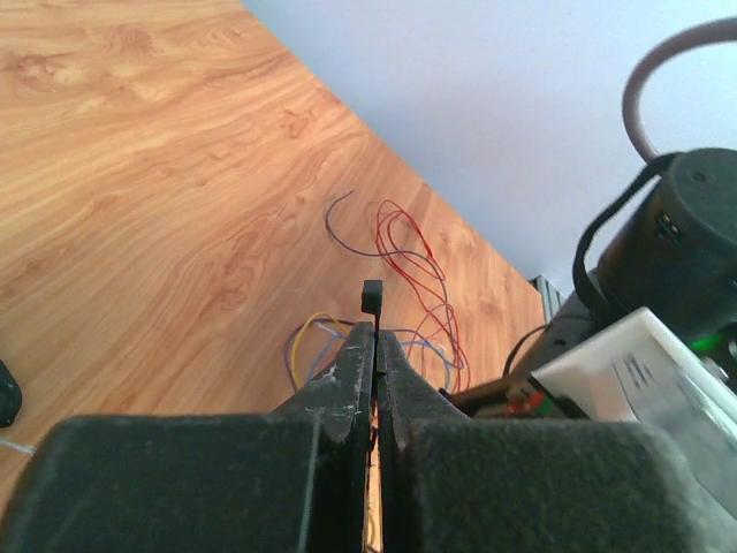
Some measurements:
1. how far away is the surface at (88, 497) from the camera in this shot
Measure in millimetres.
31 millimetres.
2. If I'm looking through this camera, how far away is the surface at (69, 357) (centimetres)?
20.9 centimetres.
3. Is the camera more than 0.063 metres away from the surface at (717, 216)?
Yep.
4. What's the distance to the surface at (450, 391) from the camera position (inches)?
15.7 inches.
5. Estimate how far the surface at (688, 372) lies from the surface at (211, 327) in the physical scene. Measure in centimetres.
23.8 centimetres.
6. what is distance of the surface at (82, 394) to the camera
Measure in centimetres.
20.4 centimetres.
